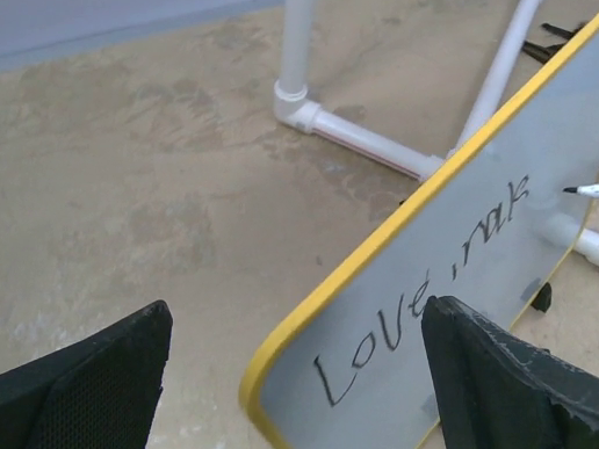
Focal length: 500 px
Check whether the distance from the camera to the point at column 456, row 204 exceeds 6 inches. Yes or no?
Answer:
Yes.
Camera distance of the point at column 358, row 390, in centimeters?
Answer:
23.7
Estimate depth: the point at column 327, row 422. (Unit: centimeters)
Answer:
23.0
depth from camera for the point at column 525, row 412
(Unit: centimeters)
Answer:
7.5
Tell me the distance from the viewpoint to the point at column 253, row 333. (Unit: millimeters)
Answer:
444
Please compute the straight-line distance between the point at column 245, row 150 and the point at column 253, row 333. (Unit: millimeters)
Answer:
194
